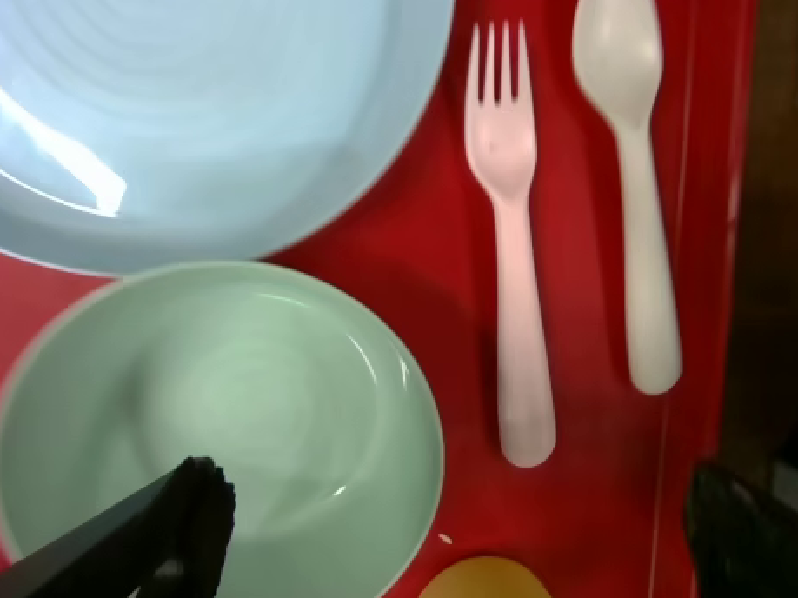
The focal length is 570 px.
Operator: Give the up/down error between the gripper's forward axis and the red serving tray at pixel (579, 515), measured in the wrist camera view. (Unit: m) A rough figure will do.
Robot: Down by 0.12 metres
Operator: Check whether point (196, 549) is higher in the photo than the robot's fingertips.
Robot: No
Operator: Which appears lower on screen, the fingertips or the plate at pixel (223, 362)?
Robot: The fingertips
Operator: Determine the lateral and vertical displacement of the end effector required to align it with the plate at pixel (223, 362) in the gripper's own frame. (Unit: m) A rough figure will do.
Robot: Left by 0.08 metres; down by 0.04 metres
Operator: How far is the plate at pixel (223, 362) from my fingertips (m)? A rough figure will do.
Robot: 0.13 metres
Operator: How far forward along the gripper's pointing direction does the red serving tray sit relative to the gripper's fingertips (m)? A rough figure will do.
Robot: 0.10 metres
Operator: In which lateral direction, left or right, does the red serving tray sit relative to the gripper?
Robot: Right
